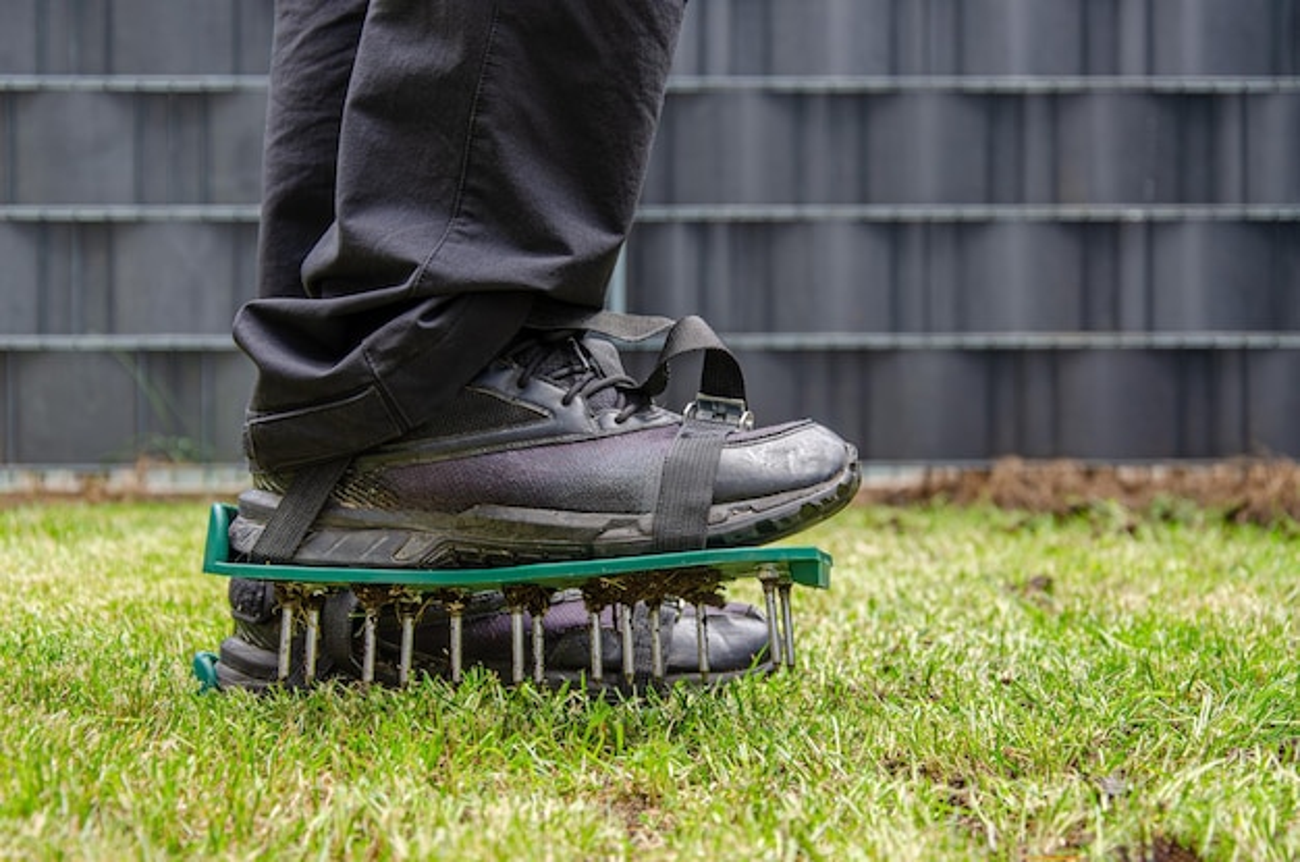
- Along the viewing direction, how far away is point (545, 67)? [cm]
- 104.0 cm, roughly.
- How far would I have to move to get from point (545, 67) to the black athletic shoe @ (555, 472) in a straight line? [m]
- approx 0.192 m
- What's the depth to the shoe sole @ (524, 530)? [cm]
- Close to 105.5 cm.
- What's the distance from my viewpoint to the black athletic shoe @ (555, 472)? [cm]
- 106.1 cm or so.
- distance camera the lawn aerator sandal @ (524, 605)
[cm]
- 106.3 cm or so.
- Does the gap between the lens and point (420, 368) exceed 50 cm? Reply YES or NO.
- YES
